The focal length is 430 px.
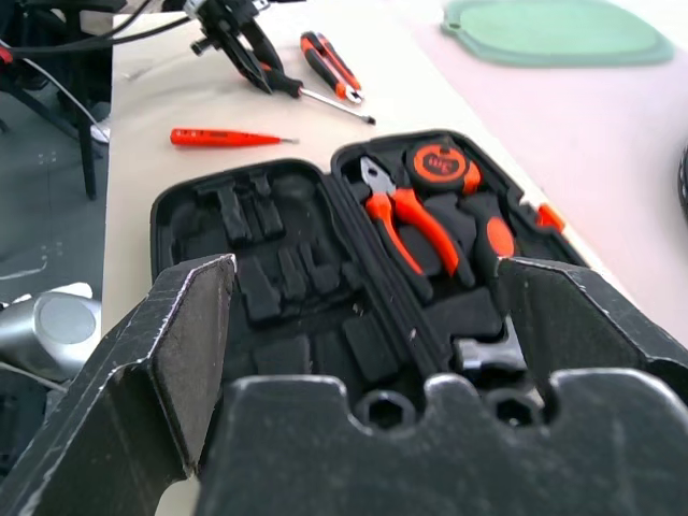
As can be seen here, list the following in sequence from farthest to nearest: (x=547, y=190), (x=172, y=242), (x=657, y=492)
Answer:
1. (x=547, y=190)
2. (x=172, y=242)
3. (x=657, y=492)

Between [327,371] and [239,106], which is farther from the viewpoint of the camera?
[239,106]

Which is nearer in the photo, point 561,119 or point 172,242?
point 172,242

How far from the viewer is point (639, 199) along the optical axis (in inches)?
15.48

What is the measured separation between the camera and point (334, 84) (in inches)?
19.05

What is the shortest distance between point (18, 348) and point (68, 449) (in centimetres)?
43.2

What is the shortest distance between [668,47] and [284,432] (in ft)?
2.540

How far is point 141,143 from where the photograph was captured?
1.417ft

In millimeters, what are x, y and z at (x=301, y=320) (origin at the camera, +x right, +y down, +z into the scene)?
(-25, 43, 285)

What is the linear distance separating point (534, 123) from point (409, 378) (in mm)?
352

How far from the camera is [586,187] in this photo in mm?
402

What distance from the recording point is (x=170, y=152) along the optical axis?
0.423 metres

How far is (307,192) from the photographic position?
1.156 feet

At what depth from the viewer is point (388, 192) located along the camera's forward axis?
1.151 ft

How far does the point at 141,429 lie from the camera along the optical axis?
0.061 meters

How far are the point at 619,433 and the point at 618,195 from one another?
1.408ft

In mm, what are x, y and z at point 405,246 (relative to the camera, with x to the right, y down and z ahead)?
(49, -7, 320)

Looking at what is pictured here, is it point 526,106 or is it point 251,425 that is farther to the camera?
point 526,106

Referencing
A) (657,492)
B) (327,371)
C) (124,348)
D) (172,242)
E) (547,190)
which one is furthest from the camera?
(547,190)

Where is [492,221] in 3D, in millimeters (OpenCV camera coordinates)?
(116, -26, 325)

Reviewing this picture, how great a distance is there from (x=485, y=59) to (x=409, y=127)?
0.196 metres

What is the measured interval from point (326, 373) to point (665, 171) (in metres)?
0.397

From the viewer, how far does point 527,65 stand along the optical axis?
55.3 cm
